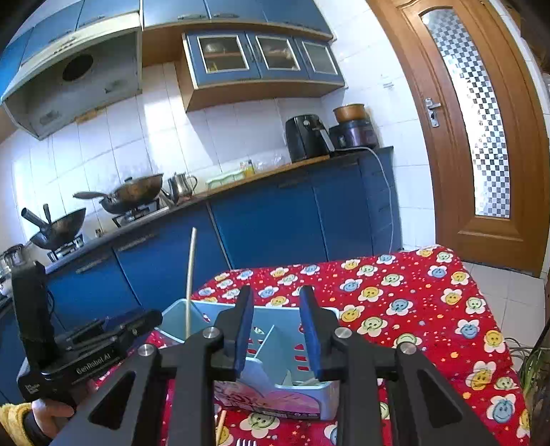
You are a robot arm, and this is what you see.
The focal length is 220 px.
For the point at [449, 203] versus the point at [391, 206], closer to the camera is the point at [449, 203].
Weighing the wok located at [135, 194] against the steel jug located at [183, 183] for camera distance, the nearer is the wok.
From the steel jug located at [183, 183] to the point at [391, 206] it is 131 cm.
From the black air fryer located at [307, 136] to the wok located at [135, 194] it is 94 cm.
